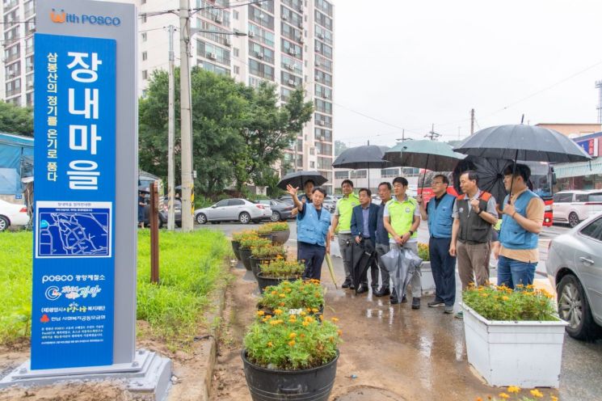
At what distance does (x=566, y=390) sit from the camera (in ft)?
11.1

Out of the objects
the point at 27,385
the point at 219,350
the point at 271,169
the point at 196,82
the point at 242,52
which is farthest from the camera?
the point at 242,52

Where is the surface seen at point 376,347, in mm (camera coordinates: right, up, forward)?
(810, -1563, 4367)

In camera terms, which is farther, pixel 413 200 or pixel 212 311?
pixel 413 200

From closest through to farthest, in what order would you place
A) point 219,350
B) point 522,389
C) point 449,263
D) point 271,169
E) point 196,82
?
point 522,389
point 219,350
point 449,263
point 196,82
point 271,169

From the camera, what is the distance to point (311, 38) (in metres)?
61.4

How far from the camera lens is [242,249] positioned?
7.72 meters

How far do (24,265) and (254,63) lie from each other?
151ft

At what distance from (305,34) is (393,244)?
2363 inches

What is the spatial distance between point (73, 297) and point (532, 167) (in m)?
17.2

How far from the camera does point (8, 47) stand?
5144cm

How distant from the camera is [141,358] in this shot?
3.00m

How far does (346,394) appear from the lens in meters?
3.32

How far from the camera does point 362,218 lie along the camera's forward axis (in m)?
6.44

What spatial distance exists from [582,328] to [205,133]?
2327cm

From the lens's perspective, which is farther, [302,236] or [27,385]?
[302,236]

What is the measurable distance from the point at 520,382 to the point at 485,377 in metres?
0.27

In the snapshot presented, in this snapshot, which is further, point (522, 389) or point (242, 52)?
point (242, 52)

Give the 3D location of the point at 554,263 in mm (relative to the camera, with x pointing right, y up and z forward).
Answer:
(2997, -749, 4840)

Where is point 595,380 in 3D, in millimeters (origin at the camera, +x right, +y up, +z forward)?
(2565, -1563, 3562)

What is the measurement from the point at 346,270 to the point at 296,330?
167 inches

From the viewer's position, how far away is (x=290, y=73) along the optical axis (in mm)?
55812

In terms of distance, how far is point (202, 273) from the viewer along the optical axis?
5.87m
